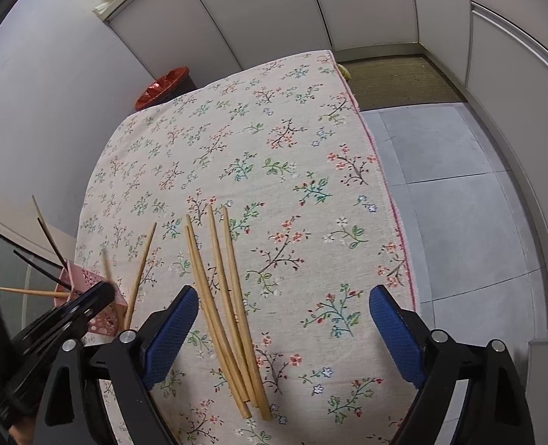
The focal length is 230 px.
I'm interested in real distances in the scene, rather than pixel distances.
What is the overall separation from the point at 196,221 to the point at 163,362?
0.232 metres

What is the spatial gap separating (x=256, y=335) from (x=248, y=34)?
0.998m

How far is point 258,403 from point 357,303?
12.7 centimetres

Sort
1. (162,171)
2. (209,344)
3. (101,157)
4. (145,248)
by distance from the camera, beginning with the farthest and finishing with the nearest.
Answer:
(101,157), (162,171), (145,248), (209,344)

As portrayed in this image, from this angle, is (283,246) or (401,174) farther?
(401,174)

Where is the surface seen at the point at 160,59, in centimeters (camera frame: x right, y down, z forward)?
(-51.7, -72.6, 76.8)

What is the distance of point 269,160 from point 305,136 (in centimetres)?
5.5

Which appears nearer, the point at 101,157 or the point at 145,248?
the point at 145,248

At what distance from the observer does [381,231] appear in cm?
19.4

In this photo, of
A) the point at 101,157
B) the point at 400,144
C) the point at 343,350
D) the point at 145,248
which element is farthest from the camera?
the point at 400,144

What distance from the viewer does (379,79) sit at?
71.3 cm

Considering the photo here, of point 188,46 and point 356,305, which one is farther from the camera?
point 188,46

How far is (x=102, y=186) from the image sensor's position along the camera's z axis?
452 mm

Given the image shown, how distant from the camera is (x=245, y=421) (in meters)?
0.161

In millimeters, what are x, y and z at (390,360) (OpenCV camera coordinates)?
(91, 109, 144)

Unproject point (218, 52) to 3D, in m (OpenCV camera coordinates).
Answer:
(-0.240, -0.715, 0.775)

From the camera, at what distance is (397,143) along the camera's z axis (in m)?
0.580

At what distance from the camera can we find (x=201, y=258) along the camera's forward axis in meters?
0.264

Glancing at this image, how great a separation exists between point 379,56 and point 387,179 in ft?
2.211

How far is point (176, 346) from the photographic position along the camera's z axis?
0.089m

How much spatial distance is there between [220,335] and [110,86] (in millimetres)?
960

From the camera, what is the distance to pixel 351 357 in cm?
15.9

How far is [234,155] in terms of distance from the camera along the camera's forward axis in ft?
1.030
